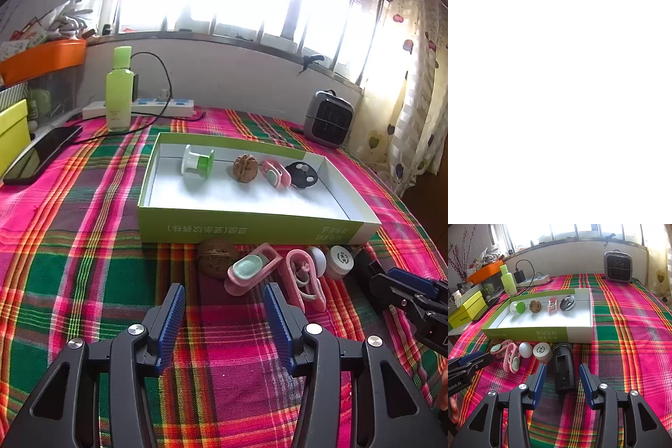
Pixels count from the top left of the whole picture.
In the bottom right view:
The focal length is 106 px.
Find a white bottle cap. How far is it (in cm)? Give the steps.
Location: (542, 351)
Endpoints: (535, 345), (550, 359)
Size in the image = √((550 − 535)² + (359 − 345)²) = 21 px
Actual size ≈ 3.1 cm
Depth = focal length × actual size ÷ size in the image = 106 × 3.1 ÷ 21 = 15.6 cm
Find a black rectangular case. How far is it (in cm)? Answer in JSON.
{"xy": [564, 370], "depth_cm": 12.3}
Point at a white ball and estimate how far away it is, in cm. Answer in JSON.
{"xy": [525, 349], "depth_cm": 15.8}
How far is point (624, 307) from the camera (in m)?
0.22
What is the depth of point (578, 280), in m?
0.40
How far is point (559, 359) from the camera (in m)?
0.13
